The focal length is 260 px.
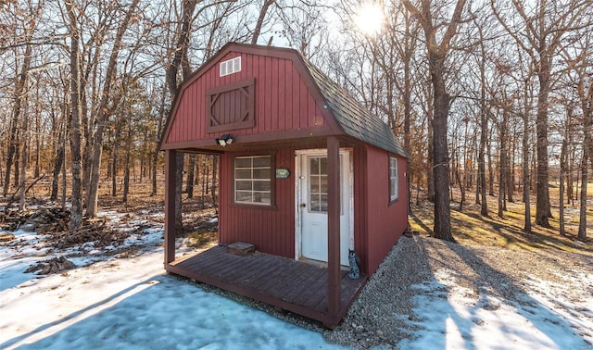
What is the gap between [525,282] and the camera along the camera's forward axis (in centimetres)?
454

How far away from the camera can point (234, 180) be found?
559cm

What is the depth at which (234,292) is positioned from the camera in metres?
3.68

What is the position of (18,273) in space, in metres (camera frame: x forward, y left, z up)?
(4.25, 4.57, -1.63)

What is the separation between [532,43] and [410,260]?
8.18 metres

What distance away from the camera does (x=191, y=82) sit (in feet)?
14.8

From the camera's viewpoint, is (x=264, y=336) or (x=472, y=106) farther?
(x=472, y=106)

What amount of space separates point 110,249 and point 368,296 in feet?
18.0

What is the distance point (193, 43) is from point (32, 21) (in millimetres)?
5378

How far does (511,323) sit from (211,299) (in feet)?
12.8

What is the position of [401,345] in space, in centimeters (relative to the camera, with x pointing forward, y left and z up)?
(274, -112, -182)

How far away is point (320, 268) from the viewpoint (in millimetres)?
4367

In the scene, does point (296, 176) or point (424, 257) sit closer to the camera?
point (296, 176)

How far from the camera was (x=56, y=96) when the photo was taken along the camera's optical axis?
9.74m

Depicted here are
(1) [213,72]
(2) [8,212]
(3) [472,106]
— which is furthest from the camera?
(3) [472,106]

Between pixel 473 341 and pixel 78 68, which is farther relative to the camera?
pixel 78 68

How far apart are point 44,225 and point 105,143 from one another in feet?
35.2

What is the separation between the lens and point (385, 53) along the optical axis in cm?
1302

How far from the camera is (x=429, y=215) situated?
1288 centimetres

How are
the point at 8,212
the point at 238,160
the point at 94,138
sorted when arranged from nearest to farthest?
1. the point at 238,160
2. the point at 8,212
3. the point at 94,138

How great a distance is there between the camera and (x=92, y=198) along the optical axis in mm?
8477

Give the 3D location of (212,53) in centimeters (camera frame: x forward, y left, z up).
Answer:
(998, 325, 472)

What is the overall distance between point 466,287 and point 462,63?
876 centimetres
